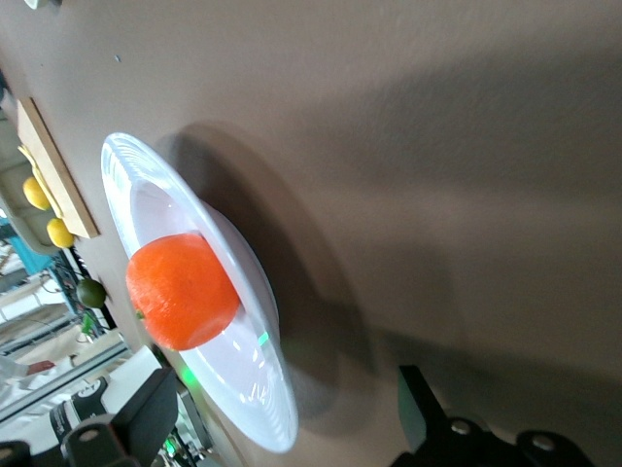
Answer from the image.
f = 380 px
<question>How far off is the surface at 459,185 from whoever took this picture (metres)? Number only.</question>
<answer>0.108</answer>
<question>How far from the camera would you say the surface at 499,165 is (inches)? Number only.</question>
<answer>3.8</answer>
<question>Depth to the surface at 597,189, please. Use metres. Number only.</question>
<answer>0.083</answer>
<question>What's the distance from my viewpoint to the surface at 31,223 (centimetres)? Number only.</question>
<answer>100.2</answer>
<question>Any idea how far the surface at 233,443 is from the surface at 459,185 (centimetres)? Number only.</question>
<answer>55.4</answer>
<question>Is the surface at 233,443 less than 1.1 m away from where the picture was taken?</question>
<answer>Yes</answer>
